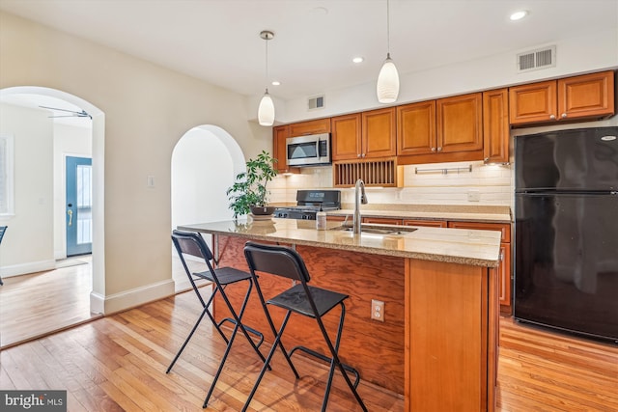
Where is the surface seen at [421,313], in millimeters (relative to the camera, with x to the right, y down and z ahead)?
(518, 494, 1404)

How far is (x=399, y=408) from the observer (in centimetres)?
164

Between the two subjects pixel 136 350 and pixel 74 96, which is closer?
pixel 136 350

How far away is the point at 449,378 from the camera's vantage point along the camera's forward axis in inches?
52.8

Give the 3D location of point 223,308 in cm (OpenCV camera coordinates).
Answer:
(-75, 90, 268)

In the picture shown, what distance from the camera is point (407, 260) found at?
1.43 metres

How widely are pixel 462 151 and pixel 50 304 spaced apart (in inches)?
184

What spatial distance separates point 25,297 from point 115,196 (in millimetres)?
1762

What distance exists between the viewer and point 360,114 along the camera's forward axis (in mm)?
4012

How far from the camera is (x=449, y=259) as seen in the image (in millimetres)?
1278

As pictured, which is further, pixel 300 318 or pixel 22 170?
pixel 22 170

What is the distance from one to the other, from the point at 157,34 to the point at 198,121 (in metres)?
1.16

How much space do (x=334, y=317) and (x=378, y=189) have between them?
2.58 m

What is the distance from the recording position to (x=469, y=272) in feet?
4.25

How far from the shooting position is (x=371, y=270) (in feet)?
5.93

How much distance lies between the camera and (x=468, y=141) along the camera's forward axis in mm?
3289

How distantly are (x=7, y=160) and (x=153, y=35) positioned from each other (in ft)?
11.3

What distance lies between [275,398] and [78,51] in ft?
10.6

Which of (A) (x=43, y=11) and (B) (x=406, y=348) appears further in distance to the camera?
(A) (x=43, y=11)

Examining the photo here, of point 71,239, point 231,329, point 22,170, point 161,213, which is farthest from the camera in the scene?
point 71,239

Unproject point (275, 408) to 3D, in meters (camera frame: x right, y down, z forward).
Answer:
(-0.18, 1.10, 1.65)

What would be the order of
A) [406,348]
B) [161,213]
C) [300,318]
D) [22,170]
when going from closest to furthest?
[406,348] < [300,318] < [161,213] < [22,170]

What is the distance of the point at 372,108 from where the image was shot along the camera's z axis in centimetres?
387
